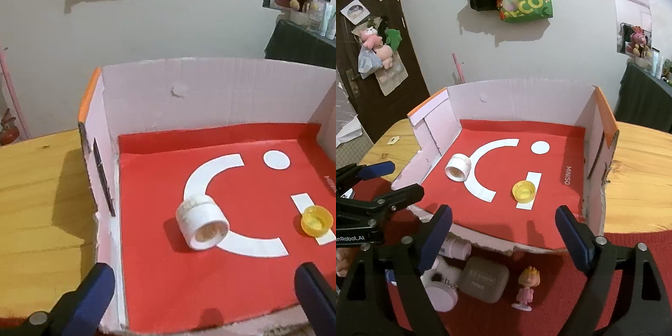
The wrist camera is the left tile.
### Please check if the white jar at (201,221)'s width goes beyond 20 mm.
yes

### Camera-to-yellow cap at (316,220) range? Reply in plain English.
240 mm, roughly.

